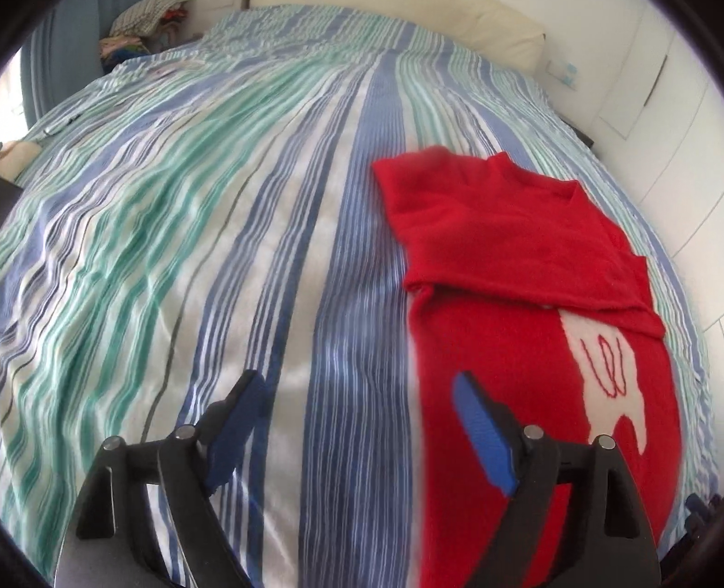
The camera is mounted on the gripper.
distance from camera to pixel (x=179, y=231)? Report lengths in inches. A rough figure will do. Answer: 6in
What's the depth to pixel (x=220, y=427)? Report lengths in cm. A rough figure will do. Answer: 7cm
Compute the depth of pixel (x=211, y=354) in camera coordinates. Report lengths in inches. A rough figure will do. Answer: 5in
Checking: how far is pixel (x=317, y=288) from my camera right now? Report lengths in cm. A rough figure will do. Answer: 15cm
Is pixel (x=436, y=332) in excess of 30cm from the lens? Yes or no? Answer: No
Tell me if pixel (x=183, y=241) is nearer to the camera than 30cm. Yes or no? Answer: Yes
